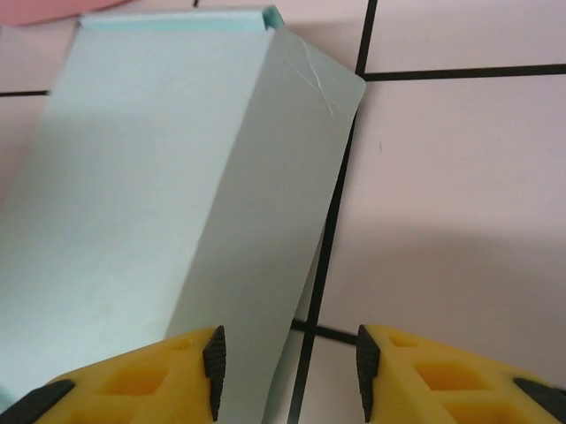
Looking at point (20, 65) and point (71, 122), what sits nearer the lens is point (71, 122).
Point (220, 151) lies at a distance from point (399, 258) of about 0.069 meters.
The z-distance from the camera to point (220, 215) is 0.107 meters.
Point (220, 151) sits 0.109 meters from the camera.
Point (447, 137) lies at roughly 0.122 meters from the camera.
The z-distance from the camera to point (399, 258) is 0.118 meters.
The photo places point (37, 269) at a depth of 0.127 meters.
